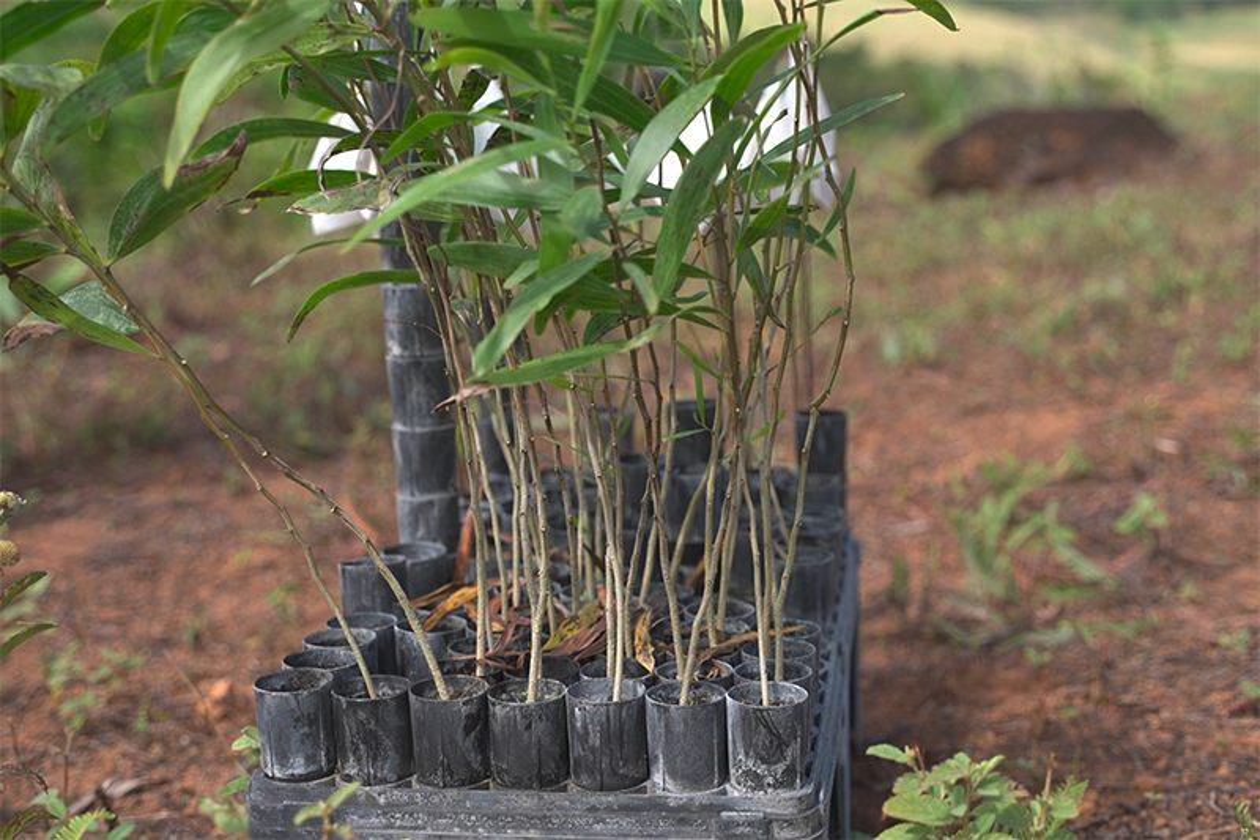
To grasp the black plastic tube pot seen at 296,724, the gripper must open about 2.0 inches.
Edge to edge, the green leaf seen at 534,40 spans 1.3 inches.
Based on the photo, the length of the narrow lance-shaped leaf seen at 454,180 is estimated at 5.1 inches.
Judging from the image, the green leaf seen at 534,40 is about 6.0 inches long.
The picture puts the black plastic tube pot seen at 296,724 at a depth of 48.4 inches.
